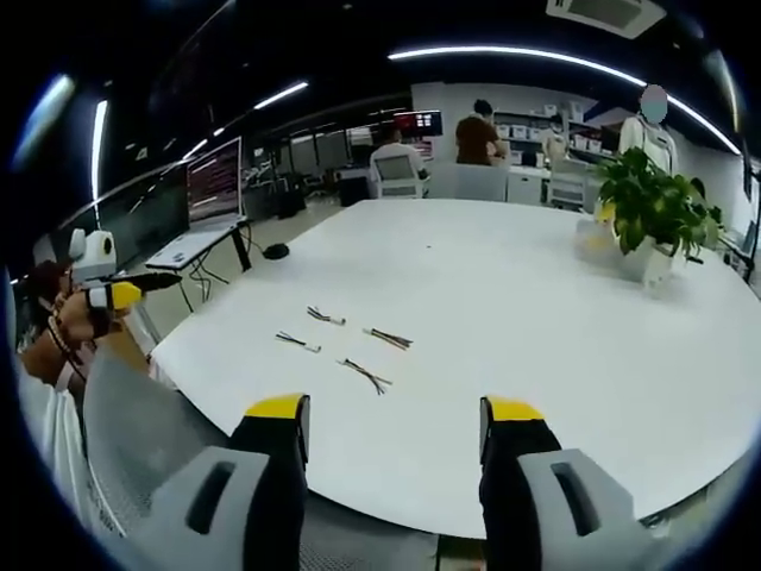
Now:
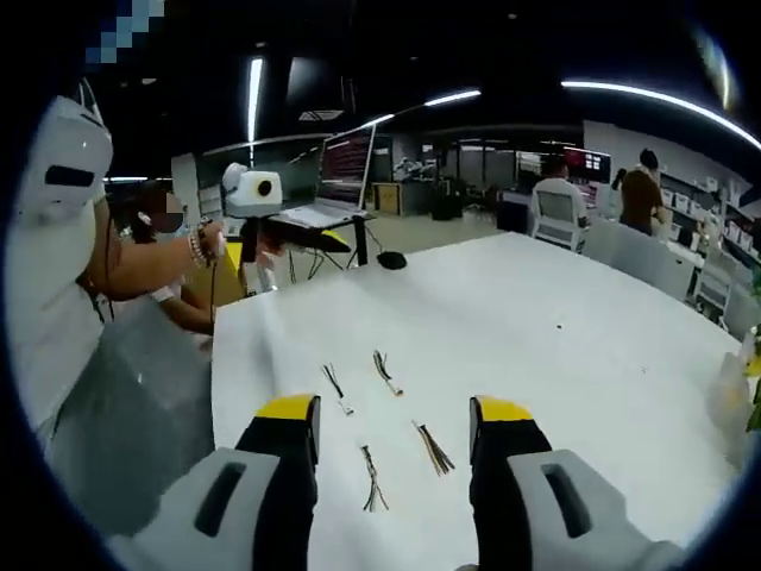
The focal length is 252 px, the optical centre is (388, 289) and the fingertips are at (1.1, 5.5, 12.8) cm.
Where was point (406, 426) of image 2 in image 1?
[362, 337]
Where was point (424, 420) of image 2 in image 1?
[371, 326]
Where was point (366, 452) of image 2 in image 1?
[350, 363]
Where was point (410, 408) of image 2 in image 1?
[356, 325]
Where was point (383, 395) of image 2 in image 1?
[332, 328]
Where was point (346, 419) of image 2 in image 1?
[317, 354]
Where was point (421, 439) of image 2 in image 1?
[379, 339]
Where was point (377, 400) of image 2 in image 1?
[330, 333]
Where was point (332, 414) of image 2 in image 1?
[306, 357]
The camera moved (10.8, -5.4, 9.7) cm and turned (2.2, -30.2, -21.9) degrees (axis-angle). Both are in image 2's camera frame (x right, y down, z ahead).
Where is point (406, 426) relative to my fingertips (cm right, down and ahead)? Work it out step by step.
In image 1: (362, 337)
Lens distortion: noticeable, but triangulation still works here
Corrected for the turn = (362, 337) rotated by (-2.2, 30.2, 21.9) degrees = (478, 363)
Disparity in x = 478 - 406 = 72 px
Pixels from centre = 478 - 388 = 90 px
Depth = (focal length · move right - pixels from centre · move ahead) / disparity = (252 · 10.8 - 90 · 9.7) / 72 = (2721.6 - 873) / 72 = 1848.6 / 72 = 25.7 cm
Right of the camera ≈ 2.0 cm
Down from the camera ≈ 15.6 cm
From the fingertips = (right, down, depth) - fingertips = (2.0, 15.6, 25.7) - (1.1, 5.5, 12.8) = (0.9, 10.1, 12.9) cm
Would the fingertips close on that exact spot? no
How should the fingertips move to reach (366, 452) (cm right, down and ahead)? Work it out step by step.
In image 1: (350, 363)
Lens distortion: noticeable, but triangulation still works here
Corrected for the turn = (350, 363) rotated by (-2.2, 30.2, 21.9) degrees = (455, 382)
Disparity in x = 455 - 366 = 89 px
Pixels from centre = 455 - 388 = 67 px
Depth = (focal length · move right - pixels from centre · move ahead) / disparity = (252 · 10.8 - 67 · 9.7) / 89 = (2721.6 - 649.9) / 89 = 2071.7 / 89 = 23.3 cm
Right of the camera ≈ -2.4 cm
Down from the camera ≈ 17.8 cm
From the fingertips = (right, down, depth) - fingertips = (-2.4, 17.8, 23.3) - (1.1, 5.5, 12.8) = (-3.5, 12.3, 10.5) cm
Would the fingertips close on that exact spot? no
